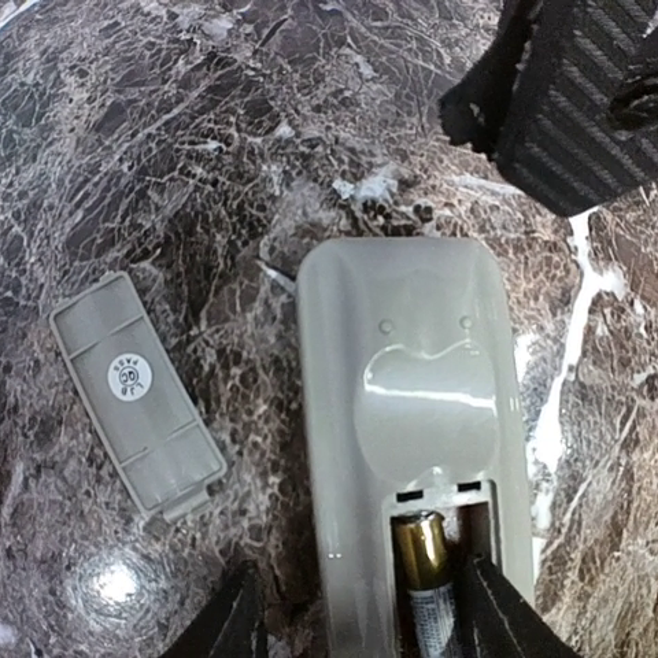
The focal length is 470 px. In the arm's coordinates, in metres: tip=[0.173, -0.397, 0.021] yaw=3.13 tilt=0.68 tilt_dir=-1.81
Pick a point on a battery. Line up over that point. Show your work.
Battery: at (417, 531)
Spot straight below the gripper: (364, 579)
Error right in the image ≈ 0.009 m
Error up in the image ≈ 0.012 m
Image right, in the arm's axes = (cos(yaw), sin(yaw)) = (cos(3.13), sin(3.13)) = (-1.000, 0.012)
Image up, in the arm's axes = (-sin(yaw), cos(yaw)) = (-0.012, -1.000)
Move = error right * image right + error up * image up = 0.009 * (-1.000, 0.012) + 0.012 * (-0.012, -1.000) = (-0.009, -0.012) m
Target = tip + move = (0.173, -0.397) + (-0.009, -0.012) = (0.164, -0.409) m
Distance to move = sqrt((-0.009)^2 + (-0.012)^2) = 0.015 m
Lined up before moving (within 0.02 m)? 0.015 < 0.02, so yes
